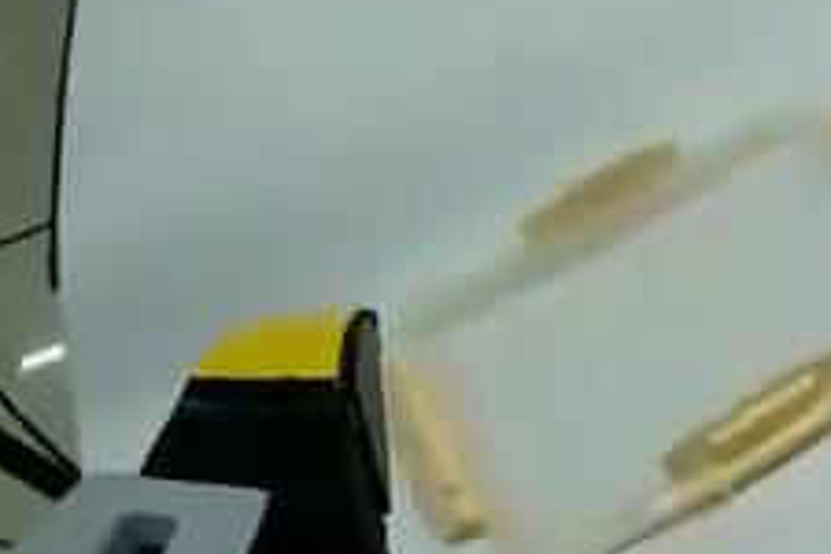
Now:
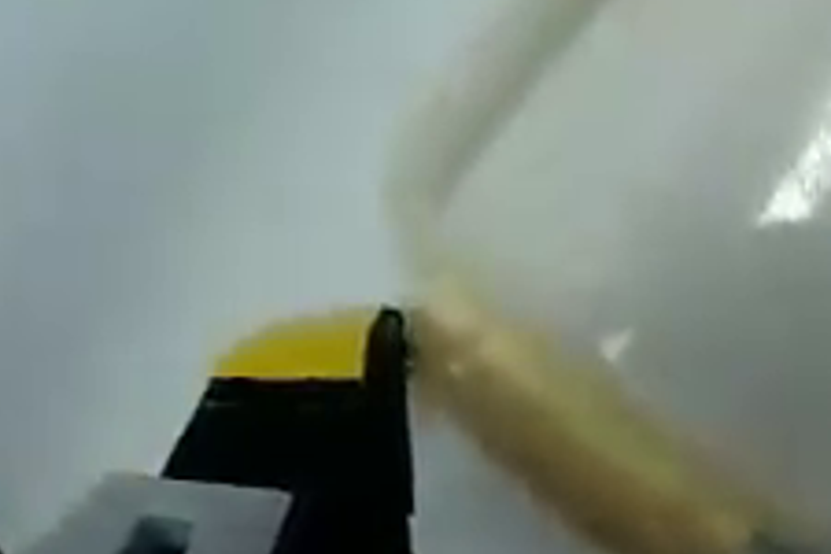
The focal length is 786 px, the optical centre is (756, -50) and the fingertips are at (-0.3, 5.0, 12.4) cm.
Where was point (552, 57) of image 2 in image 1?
[505, 296]
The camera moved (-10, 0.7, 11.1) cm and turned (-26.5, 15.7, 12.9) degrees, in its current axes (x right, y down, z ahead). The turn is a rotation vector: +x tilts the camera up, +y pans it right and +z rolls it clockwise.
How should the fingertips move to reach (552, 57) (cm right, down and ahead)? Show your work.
Same point in image 1: (505, 296)
Lens distortion: large, but it mostly cancels out here
With the camera's turn undone = (505, 296) rotated by (26.5, -15.7, -12.9) degrees = (329, 1)
Disparity in x = 329 - 552 = -223 px
Pixels from centre = 329 - 756 = -427 px
Depth = (focal length · move right - pixels from centre · move ahead) / disparity = (786 · (-10) - (-427) · 11.1) / (-223) = (-7860 - (-4739.7)) / (-223) = -3120.3 / (-223) = 14.0 cm
Right of the camera ≈ -3.8 cm
Down from the camera ≈ 2.0 cm
From the fingertips = (right, down, depth) - fingertips = (-3.8, 2.0, 14.0) - (-0.3, 5.0, 12.4) = (-3.5, -3.0, 1.6) cm
Between the fingers? no
